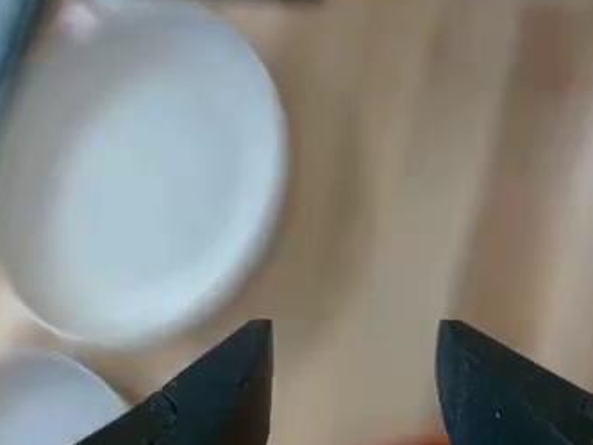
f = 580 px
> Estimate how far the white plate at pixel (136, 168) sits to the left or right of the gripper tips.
Something like 11.8 cm to the left.
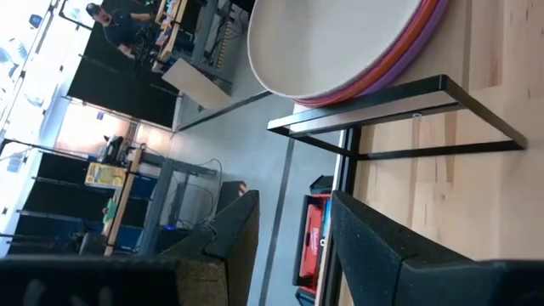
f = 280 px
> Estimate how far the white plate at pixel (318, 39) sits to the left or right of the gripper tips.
Something like 3.8 cm to the right.
